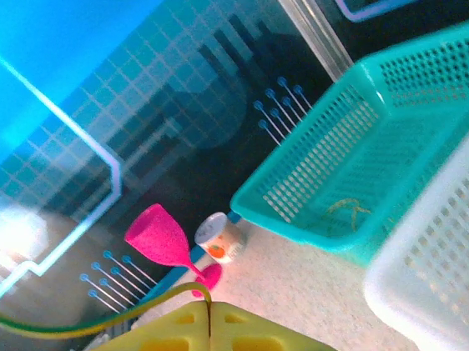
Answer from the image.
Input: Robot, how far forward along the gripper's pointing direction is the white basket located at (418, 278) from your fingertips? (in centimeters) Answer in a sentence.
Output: Projected onto the approach axis, the distance from the fingertips to the white basket located at (418, 278) comes to 13.1 centimetres.
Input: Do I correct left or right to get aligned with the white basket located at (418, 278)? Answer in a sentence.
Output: Compared with the jaws, the white basket located at (418, 278) is off to the right.
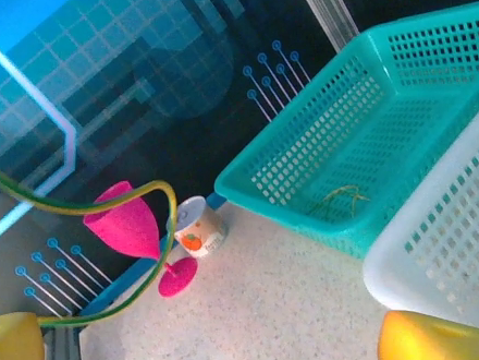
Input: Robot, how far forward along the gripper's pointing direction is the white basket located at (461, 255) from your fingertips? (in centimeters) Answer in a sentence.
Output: Projected onto the approach axis, the distance from the fingertips to the white basket located at (461, 255) comes to 20.4 centimetres.
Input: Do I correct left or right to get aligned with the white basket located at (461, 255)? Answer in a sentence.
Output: Compared with the jaws, the white basket located at (461, 255) is off to the right.
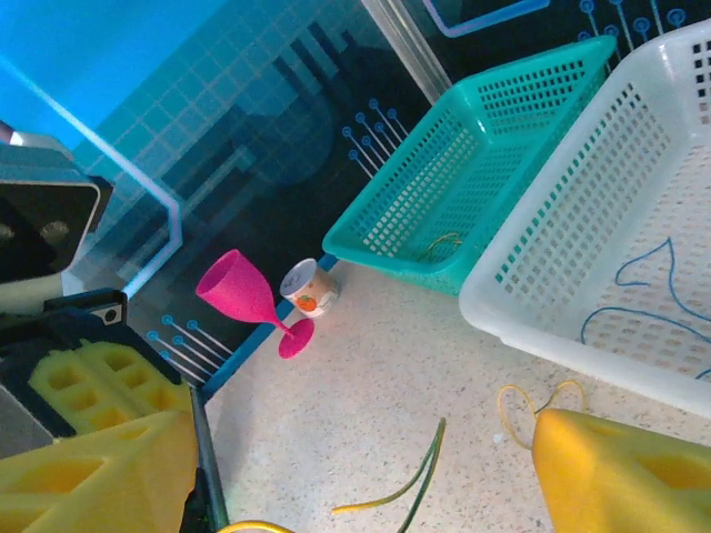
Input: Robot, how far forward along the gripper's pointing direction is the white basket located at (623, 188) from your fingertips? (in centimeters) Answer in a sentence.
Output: Projected onto the approach axis, the distance from the fingertips to the white basket located at (623, 188) comes to 33.3 centimetres.
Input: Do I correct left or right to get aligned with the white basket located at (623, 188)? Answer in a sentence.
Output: Compared with the jaws, the white basket located at (623, 188) is off to the right.
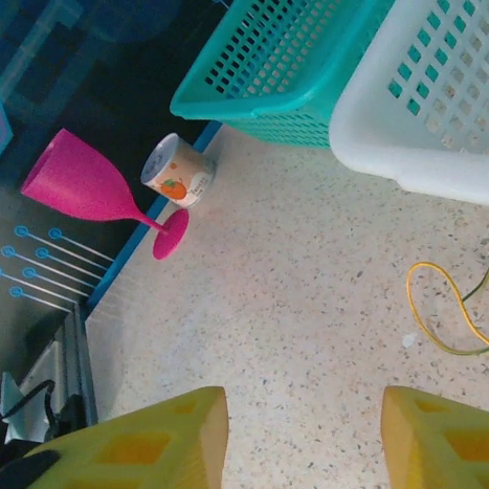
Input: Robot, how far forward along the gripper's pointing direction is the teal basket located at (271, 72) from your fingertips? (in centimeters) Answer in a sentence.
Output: Projected onto the approach axis, the distance from the fingertips to the teal basket located at (271, 72) comes to 42.8 centimetres.
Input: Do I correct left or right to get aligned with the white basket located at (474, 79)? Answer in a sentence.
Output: Compared with the jaws, the white basket located at (474, 79) is off to the right.
